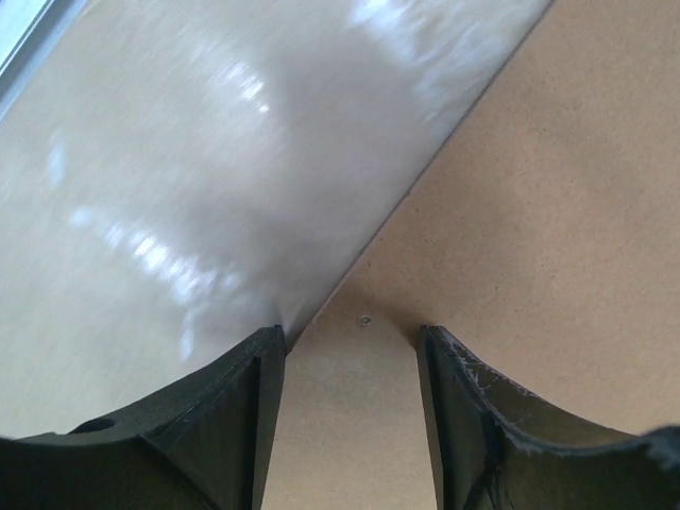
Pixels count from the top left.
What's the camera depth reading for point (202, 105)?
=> 12.7 cm
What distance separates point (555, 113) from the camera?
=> 13.0 cm
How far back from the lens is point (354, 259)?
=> 14.3 cm
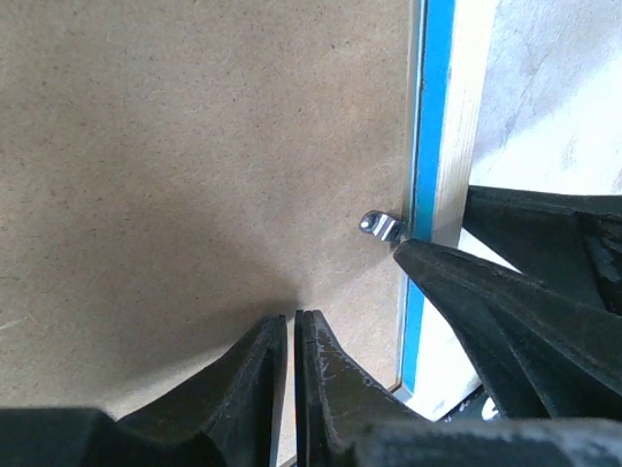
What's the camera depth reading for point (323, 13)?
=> 10.0 cm
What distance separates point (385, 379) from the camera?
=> 21.8 cm
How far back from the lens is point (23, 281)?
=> 9.4 cm
